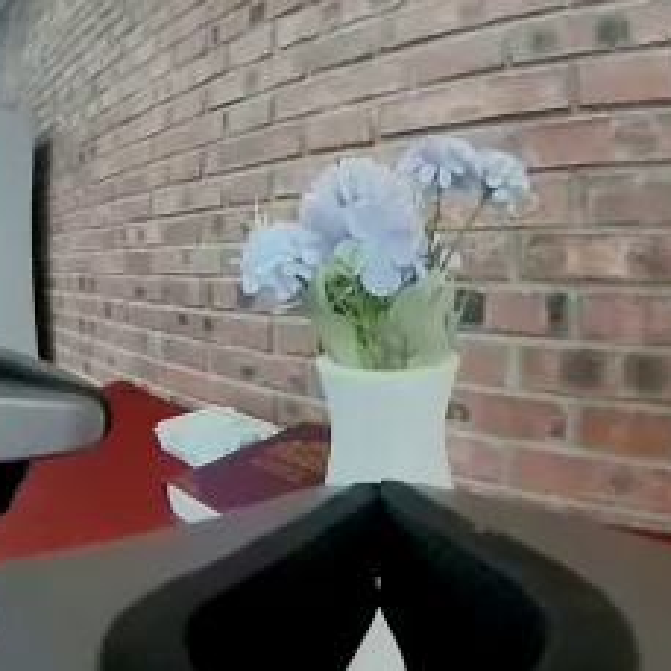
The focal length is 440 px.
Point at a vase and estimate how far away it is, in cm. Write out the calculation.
Location: (385, 417)
Endpoints: (329, 421), (443, 421)
Span in pixels = 443 - 329 = 114 px
Real span ≈ 6.2 cm
Distance = focal length · real span / span in pixels = 440 · 6.2 / 114 = 23.9 cm
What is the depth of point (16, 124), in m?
1.087
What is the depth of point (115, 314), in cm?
97.5
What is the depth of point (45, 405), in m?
0.139
